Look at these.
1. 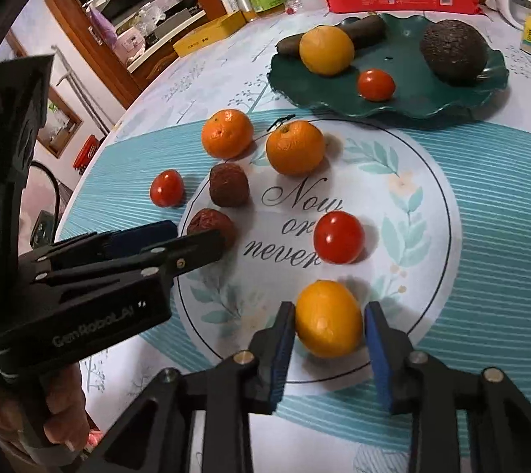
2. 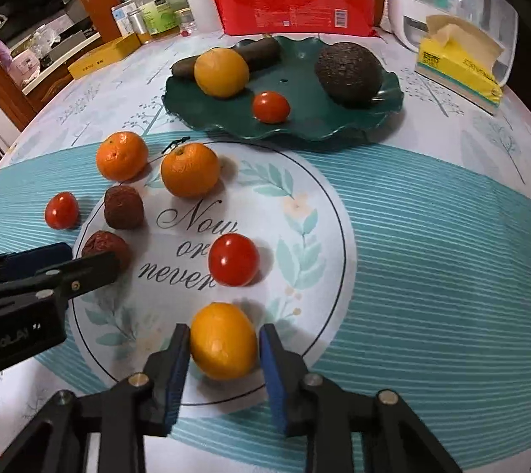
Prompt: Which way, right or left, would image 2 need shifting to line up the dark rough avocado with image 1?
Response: right

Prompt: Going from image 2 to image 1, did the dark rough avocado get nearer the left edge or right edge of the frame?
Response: right edge

